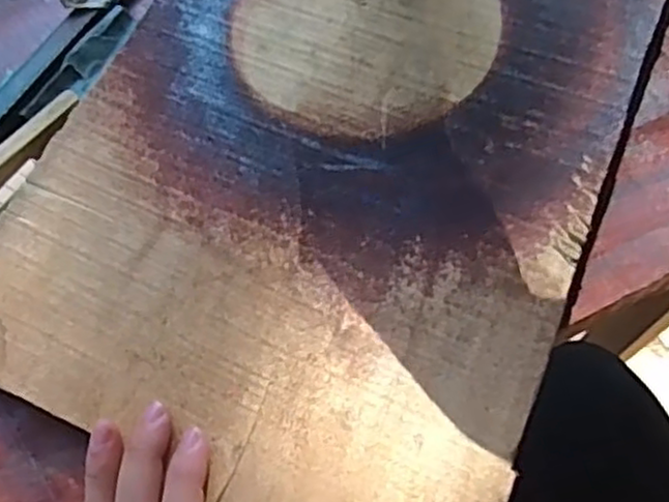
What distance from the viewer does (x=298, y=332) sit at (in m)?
0.342

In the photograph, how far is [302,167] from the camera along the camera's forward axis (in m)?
0.381

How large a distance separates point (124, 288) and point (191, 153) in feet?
0.268

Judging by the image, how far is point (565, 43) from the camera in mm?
402

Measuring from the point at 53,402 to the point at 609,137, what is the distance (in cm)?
29.7

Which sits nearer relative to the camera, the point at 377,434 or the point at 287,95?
the point at 377,434

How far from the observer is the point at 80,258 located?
14.27 inches

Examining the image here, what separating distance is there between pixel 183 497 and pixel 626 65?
0.304 metres

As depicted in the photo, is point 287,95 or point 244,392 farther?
point 287,95

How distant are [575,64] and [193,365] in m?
0.249

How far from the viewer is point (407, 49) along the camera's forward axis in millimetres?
409

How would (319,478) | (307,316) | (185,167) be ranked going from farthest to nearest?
(185,167) > (307,316) > (319,478)

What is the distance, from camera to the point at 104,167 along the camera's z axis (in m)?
0.386

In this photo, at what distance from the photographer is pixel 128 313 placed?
1.146 ft

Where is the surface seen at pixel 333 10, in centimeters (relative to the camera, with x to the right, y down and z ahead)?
(-0.2, -13.6, 42.6)

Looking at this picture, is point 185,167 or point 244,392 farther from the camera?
point 185,167

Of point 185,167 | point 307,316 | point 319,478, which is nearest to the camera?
point 319,478

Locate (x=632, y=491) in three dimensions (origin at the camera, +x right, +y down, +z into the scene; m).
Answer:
(0.242, 0.198, 0.615)

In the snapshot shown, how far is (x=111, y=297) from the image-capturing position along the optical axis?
353 mm

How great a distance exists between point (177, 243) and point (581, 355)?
446mm

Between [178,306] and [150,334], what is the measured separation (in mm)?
19

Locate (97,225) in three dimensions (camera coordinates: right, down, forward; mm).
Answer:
(-122, -13, 370)

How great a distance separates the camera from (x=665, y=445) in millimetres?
660
